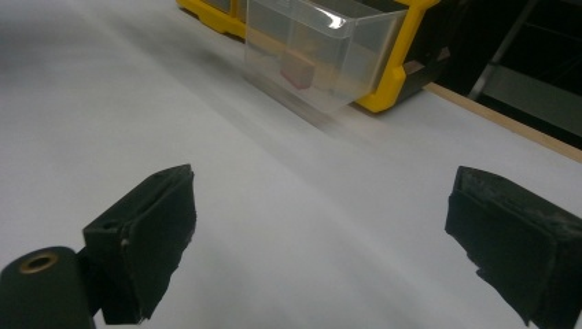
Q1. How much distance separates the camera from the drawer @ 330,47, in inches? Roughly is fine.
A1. about 9 in

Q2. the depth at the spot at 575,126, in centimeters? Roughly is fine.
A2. about 131 cm

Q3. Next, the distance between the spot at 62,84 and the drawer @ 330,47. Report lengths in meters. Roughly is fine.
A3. about 0.24 m

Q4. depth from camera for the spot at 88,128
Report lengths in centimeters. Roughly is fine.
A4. about 23 cm

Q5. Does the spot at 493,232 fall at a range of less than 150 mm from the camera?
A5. yes

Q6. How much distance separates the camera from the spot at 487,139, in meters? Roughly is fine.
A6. about 0.32 m

